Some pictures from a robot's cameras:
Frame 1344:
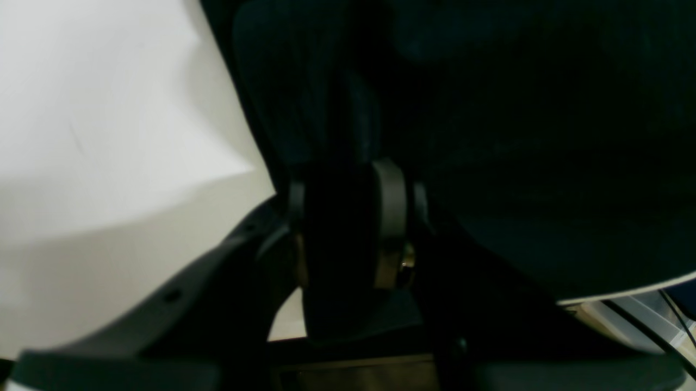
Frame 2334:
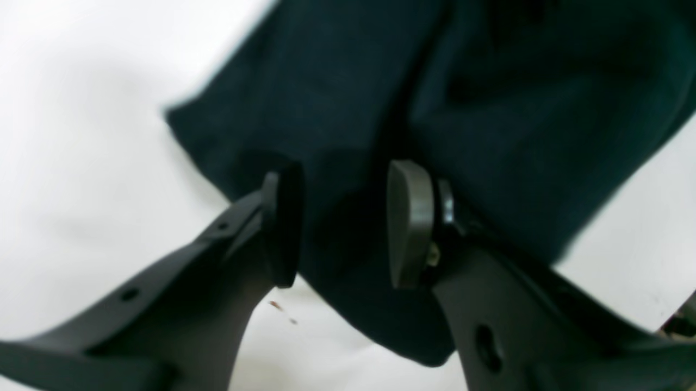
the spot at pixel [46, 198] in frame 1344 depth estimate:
13 cm
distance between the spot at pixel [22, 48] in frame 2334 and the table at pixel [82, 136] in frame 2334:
5 cm
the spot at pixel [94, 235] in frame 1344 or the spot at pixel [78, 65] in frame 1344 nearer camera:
the spot at pixel [78, 65] in frame 1344
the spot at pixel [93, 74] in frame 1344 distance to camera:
11 cm
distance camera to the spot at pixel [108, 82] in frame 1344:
11 cm
